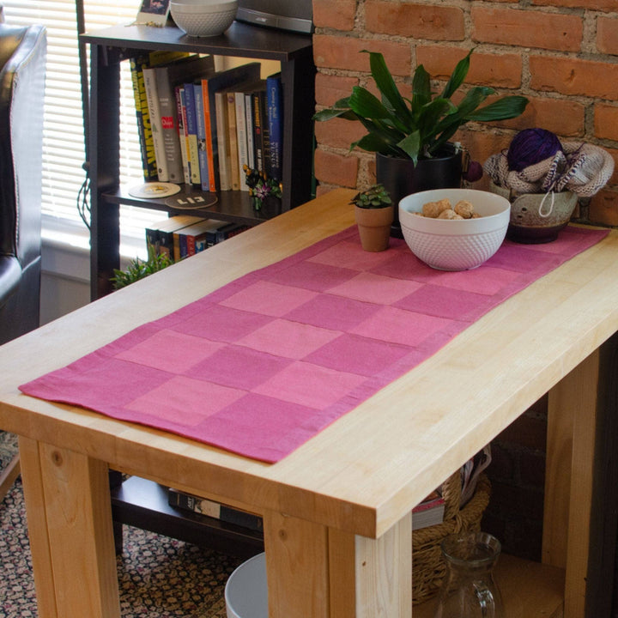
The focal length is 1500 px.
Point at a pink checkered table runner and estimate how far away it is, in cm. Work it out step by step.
Position in the image: (294, 342)
Edges: (28, 394), (603, 235)
Size in the image = √((603 − 28)² + (394 − 235)²) = 597 px
Real size ≈ 75.8 cm
Depth = focal length × real size ÷ size in the image = 1500 × 75.8 ÷ 597 = 190.5 cm
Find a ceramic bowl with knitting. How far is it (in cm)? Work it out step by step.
Position in the image: (545, 182)
Edges: (511, 206), (596, 146)
Size in the image = √((596 − 511)² + (206 − 146)²) = 104 px
Real size ≈ 15.3 cm
Depth = focal length × real size ÷ size in the image = 1500 × 15.3 ÷ 104 = 220.7 cm
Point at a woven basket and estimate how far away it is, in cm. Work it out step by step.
Position in the image: (438, 532)
Edges: (412, 599), (481, 474)
Size in the image = √((481 − 412)² + (599 − 474)²) = 143 px
Real size ≈ 22.4 cm
Depth = focal length × real size ÷ size in the image = 1500 × 22.4 ÷ 143 = 235.0 cm
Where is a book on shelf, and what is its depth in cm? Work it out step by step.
Position in the image: (143, 106)
Edges: (145, 180), (150, 51)
Size in the image = √((150 − 145)² + (180 − 51)²) = 129 px
Real size ≈ 24.0 cm
Depth = focal length × real size ÷ size in the image = 1500 × 24.0 ÷ 129 = 279.1 cm
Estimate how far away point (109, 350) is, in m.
1.898
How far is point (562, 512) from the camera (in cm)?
240.4
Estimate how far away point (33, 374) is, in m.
1.854
